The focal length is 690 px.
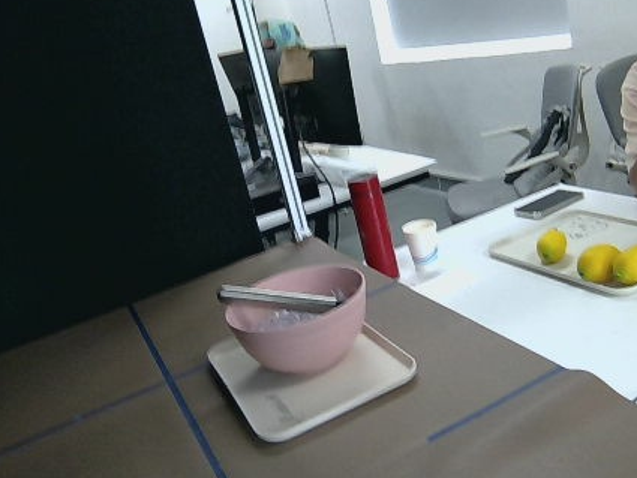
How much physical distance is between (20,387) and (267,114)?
67.3 centimetres

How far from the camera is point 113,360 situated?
1.16m

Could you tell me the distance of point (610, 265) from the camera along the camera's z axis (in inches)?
45.82

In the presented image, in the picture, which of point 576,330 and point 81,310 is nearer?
point 576,330

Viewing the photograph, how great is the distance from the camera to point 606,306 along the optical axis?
1.10 meters

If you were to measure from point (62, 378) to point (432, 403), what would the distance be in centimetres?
64.6

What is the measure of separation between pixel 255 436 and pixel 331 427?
96 mm

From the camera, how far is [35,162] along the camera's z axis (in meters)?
1.30

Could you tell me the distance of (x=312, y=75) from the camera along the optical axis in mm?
2238

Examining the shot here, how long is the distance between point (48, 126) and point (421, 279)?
766 millimetres

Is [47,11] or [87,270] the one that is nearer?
[47,11]

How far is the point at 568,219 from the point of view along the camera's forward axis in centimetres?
149.0

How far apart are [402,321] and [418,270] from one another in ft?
1.40

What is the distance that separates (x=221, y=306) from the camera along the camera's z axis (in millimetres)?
1263

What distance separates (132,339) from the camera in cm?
122.2

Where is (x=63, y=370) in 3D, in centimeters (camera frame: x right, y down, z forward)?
(-42.0, 21.8, 117.0)

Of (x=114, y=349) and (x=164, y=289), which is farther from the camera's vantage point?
(x=164, y=289)

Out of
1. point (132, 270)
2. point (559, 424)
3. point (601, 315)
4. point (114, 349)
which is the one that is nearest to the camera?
point (559, 424)

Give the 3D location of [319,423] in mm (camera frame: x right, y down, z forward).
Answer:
(2, 219, 824)

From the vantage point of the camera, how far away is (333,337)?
0.89 m

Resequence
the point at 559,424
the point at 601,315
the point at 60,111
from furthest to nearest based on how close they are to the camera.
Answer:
the point at 60,111, the point at 601,315, the point at 559,424

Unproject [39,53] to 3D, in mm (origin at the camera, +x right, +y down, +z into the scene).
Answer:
(-500, -334, 1274)

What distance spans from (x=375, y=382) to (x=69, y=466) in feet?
1.30
